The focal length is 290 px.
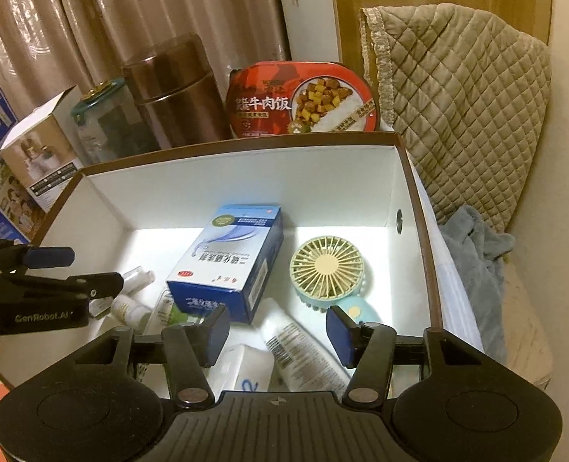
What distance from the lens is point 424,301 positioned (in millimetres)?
142

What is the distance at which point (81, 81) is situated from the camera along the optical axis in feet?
3.22

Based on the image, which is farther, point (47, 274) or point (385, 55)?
point (385, 55)

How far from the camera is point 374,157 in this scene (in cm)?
22.6

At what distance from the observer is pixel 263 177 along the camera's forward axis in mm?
262

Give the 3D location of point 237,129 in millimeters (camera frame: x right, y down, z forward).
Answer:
(-67, -148, 401)

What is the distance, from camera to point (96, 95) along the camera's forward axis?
12.54 inches

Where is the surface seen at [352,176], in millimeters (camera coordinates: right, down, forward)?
(59, -48, 247)

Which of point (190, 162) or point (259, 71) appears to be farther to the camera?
point (259, 71)

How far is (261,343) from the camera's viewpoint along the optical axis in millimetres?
221

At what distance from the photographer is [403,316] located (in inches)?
7.63

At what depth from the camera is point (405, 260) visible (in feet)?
0.65

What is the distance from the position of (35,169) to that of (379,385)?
0.52 meters

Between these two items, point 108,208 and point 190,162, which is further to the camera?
point 108,208

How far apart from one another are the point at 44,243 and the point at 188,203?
0.17 metres

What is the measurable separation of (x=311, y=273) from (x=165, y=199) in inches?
7.12

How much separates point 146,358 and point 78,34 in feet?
4.53

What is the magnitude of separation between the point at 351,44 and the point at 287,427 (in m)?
0.48

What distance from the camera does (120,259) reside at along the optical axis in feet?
1.09

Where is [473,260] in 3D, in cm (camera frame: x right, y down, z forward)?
(31.9, 4.6, 41.3)

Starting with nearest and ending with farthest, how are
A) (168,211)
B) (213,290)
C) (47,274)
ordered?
(213,290)
(47,274)
(168,211)

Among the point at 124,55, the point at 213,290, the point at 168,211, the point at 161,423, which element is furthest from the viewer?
the point at 124,55

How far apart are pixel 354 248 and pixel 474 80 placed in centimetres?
39.1
